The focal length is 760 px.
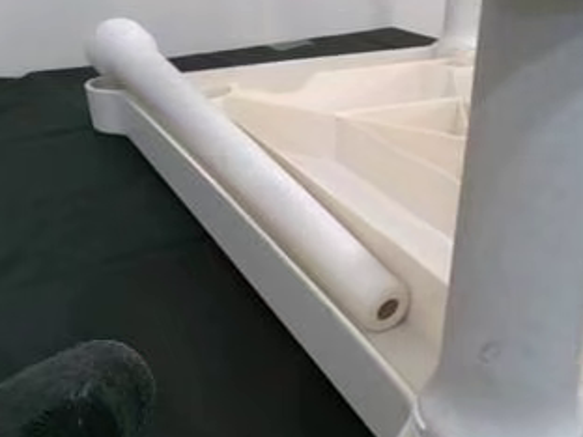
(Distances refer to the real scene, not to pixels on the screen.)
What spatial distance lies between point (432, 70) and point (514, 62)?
0.46 metres

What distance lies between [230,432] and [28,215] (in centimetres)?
22.3

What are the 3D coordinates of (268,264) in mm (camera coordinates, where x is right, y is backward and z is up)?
(-9, -312, -19)

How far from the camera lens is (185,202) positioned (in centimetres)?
42.0

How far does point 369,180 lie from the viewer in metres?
0.45

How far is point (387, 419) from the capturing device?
0.24 m

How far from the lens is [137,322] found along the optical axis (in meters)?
0.33

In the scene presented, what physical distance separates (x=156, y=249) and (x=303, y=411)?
0.15 metres

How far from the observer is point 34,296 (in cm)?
35.0

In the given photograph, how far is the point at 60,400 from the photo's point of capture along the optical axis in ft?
0.27

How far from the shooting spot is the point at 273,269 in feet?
1.00

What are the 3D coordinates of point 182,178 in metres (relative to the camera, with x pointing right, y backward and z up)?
(-0.058, -0.418, 0.021)

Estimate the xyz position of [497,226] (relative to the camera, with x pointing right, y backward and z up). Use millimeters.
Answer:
(43, -157, -2)

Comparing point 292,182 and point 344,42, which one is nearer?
point 292,182

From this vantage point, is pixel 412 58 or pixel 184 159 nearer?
pixel 184 159

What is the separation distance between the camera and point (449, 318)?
179 mm

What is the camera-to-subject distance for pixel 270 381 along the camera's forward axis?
285mm

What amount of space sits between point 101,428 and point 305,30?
2.629ft

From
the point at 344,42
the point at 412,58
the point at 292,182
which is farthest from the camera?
the point at 344,42

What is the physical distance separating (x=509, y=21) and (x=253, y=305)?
8.45 inches

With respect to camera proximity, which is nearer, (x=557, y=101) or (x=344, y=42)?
(x=557, y=101)

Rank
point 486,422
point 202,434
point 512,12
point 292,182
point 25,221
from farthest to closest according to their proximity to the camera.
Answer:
point 25,221, point 292,182, point 202,434, point 486,422, point 512,12
